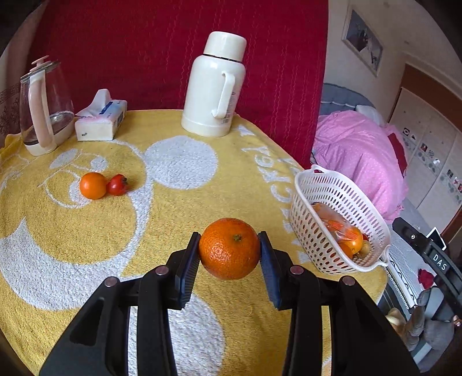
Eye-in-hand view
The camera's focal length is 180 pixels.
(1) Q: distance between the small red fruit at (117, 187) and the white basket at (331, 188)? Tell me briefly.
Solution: It comes to 34.1 cm.
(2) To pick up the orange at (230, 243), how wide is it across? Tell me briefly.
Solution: 3.7 cm or so.
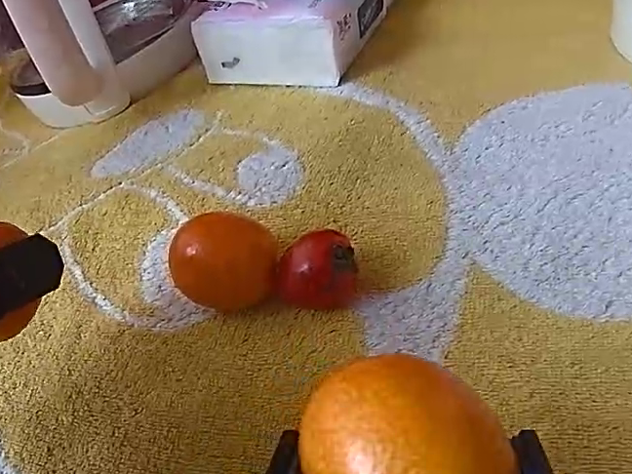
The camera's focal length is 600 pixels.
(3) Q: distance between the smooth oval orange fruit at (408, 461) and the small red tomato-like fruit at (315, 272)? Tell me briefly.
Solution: It comes to 11.6 cm.
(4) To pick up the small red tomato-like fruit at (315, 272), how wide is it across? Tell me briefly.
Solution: 2.8 cm or so.
